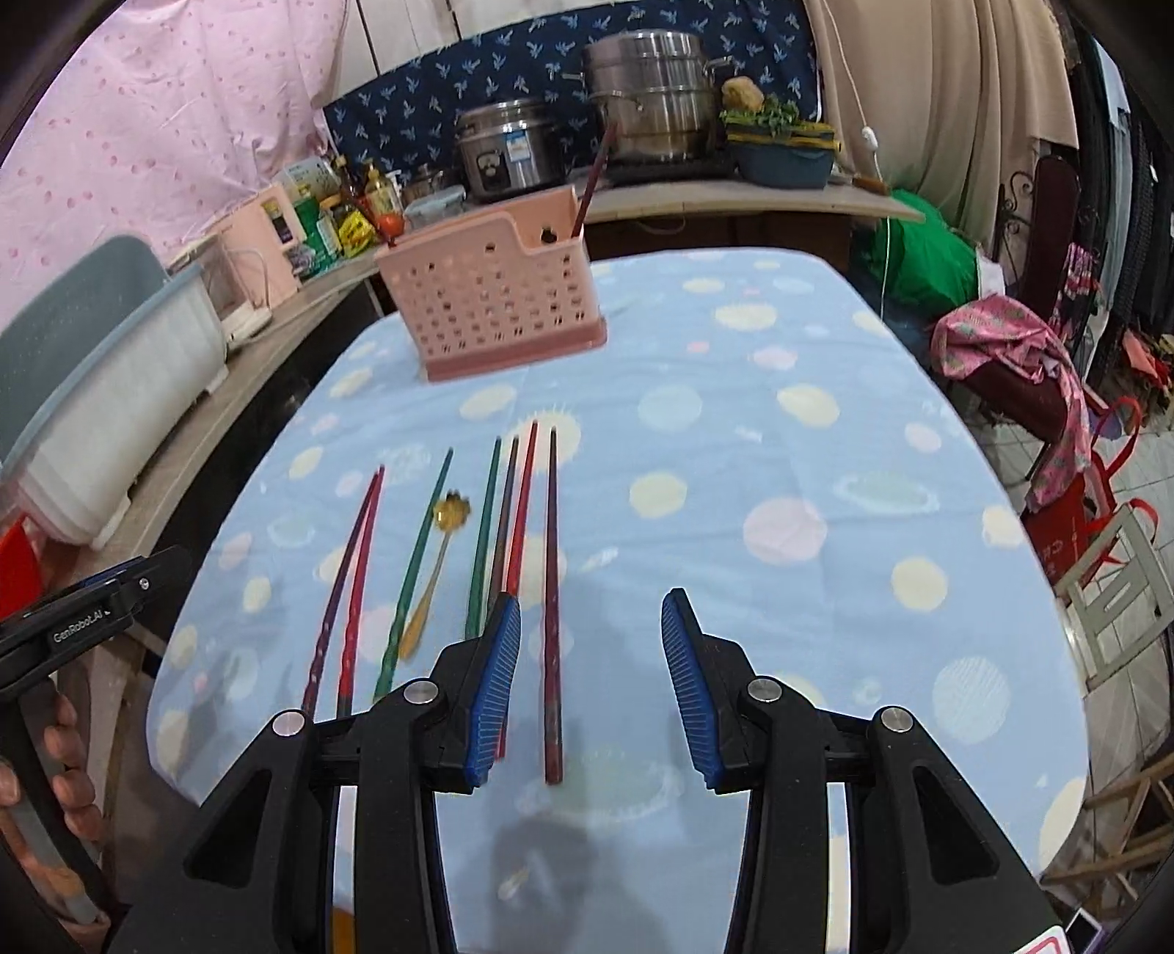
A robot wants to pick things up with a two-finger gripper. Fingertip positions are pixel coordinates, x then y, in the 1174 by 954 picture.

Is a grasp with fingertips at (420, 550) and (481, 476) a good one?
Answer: No

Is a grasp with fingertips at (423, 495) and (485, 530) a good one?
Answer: Yes

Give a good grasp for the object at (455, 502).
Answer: [[421, 514], [487, 509]]

